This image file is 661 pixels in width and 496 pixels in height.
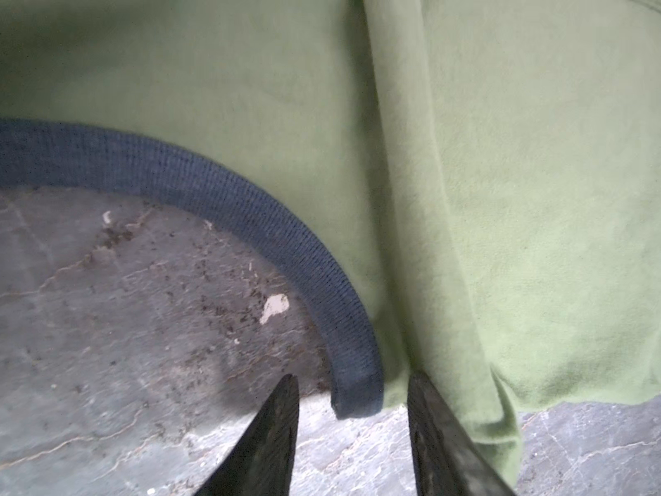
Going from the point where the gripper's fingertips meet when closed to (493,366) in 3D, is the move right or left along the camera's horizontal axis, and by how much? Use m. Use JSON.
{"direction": "right", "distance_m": 0.067}

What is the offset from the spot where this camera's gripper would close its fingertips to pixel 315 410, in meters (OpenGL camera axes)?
(-0.013, -0.016, -0.025)

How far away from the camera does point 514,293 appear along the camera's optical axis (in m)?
0.12

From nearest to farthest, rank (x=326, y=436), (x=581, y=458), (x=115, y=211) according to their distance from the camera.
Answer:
1. (x=115, y=211)
2. (x=326, y=436)
3. (x=581, y=458)

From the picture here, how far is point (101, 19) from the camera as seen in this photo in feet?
0.28

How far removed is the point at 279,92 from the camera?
0.10 meters

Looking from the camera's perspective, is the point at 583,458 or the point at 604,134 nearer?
the point at 604,134

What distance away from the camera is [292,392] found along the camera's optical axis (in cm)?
9.1

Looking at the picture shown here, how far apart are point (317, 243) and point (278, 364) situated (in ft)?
0.16

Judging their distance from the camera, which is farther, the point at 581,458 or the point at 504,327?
the point at 581,458

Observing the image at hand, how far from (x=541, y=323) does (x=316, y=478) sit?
12.1 cm

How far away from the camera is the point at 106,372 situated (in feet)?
0.35

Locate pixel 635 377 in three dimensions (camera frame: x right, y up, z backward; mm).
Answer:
(164, -65, -137)

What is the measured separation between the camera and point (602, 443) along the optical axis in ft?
0.50

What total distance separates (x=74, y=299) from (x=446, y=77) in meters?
0.15

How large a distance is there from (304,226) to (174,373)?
70 millimetres

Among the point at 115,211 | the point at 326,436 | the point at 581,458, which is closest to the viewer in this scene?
the point at 115,211

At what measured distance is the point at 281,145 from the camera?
0.323 feet

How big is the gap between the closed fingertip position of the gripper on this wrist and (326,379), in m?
0.03

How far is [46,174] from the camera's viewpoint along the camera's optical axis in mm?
93

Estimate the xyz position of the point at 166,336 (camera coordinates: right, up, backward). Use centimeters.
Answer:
(-5.9, -3.0, -10.7)

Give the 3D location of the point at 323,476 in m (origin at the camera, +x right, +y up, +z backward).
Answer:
(-0.002, -0.093, -0.124)

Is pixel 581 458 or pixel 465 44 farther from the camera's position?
pixel 581 458

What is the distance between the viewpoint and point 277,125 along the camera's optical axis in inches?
3.82

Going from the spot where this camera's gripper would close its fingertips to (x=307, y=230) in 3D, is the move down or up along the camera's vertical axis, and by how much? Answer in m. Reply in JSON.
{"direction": "up", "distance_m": 0.054}

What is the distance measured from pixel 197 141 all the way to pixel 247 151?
1.6 cm
